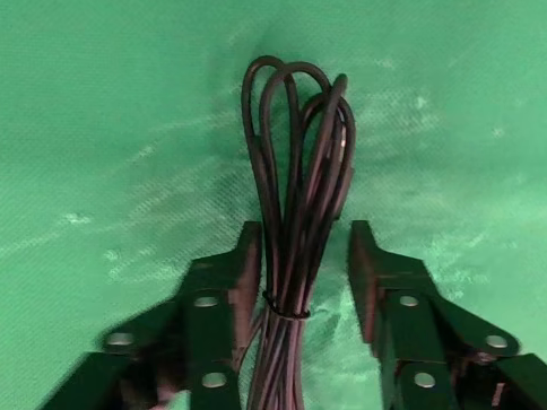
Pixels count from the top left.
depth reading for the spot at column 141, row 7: 133 millimeters
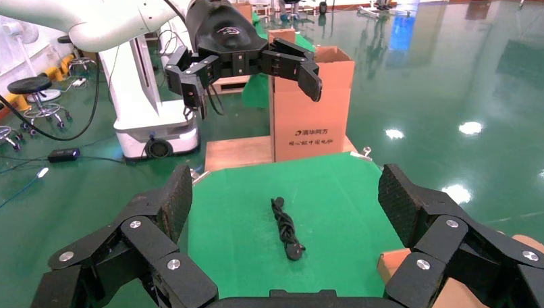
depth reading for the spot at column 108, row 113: 3131 millimeters
